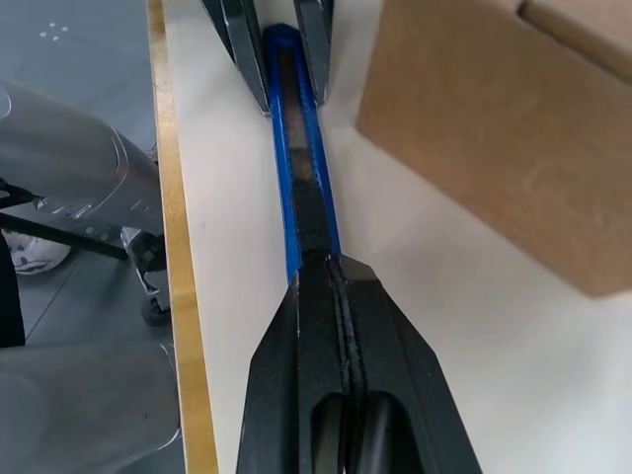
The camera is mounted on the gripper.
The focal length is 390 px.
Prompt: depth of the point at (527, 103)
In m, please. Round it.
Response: Somewhere near 0.08 m.

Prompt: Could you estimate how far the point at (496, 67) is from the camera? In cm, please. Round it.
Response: 8 cm or so.

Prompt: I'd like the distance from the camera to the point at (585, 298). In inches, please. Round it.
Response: Around 4 in.

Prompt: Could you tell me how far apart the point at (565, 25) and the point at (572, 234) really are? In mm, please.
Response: 54 mm or so.

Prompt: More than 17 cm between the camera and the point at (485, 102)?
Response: no

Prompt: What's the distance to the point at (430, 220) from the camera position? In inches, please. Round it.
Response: Around 5 in.

